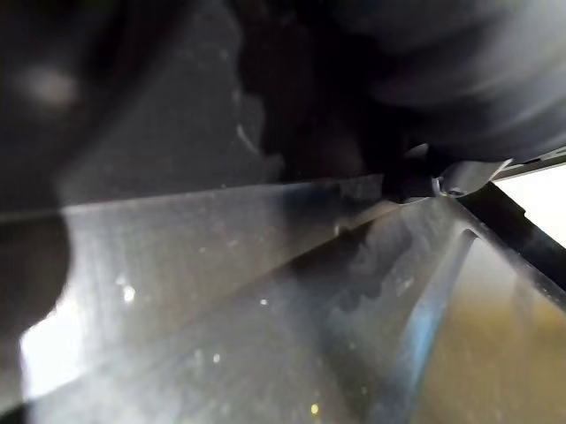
does the camera sit more than 2 centimeters from the spot at [154, 382] Yes
Tell me how far it is between the spot at [458, 135] and the spot at [424, 31]. (Unit: centimetres) No need to be exact. 3 centimeters
What is the direct line distance between the spot at [390, 297] and the spot at [362, 249]? (Unit: centimetres) No need to be exact. 2 centimeters
Estimate depth: the spot at [164, 405]. (Unit: centimetres) No need to be exact. 4 centimeters
The spot at [390, 297]: less than 21 centimeters from camera? Yes
What's the camera depth reading for the spot at [458, 135]? (Unit: centimetres) No need to be exact. 7 centimeters
How far is the spot at [424, 31] from me, looking through this camera? (Unit: centimetres) No need to be exact. 5 centimeters
